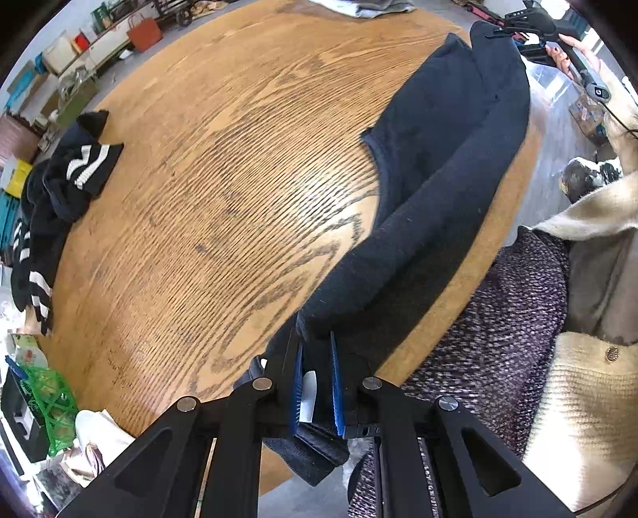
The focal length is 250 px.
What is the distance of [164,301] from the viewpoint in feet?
0.714

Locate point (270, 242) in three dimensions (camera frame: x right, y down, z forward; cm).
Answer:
(-4.2, -2.7, 22.3)

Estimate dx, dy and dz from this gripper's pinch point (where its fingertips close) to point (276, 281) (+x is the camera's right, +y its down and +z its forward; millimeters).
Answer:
(-35, -26, 87)

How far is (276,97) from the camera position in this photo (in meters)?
0.250

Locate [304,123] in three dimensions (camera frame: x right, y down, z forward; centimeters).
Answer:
(-1.2, -16.7, 24.1)

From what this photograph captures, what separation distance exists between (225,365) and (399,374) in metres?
0.155

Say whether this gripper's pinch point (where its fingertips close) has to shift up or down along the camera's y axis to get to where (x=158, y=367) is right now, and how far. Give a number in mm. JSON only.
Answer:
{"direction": "down", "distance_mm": 67}

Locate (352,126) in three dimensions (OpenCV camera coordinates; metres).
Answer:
(0.040, -0.161, 0.239)

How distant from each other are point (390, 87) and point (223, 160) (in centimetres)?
23.6

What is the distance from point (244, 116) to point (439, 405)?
1.053 feet

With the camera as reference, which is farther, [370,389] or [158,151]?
[158,151]

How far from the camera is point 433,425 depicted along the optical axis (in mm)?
61

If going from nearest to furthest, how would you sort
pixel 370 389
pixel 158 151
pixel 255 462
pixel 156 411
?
pixel 255 462
pixel 370 389
pixel 156 411
pixel 158 151

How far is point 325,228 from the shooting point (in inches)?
8.79

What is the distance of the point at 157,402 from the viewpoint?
20.1 centimetres

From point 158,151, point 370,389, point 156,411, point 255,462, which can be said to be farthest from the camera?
point 158,151

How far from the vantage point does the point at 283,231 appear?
22.4 centimetres

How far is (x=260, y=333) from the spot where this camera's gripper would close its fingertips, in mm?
97

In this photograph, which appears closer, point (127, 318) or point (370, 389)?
point (370, 389)

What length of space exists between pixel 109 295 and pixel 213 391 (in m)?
0.175

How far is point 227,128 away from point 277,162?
89mm

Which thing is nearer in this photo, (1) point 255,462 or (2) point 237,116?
(1) point 255,462

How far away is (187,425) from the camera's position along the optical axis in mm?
55

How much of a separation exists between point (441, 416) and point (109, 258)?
0.342m

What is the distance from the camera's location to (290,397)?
0.074m

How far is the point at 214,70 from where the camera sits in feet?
0.880

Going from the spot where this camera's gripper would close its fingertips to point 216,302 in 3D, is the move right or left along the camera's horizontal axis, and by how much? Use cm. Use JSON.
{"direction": "left", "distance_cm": 9.2}
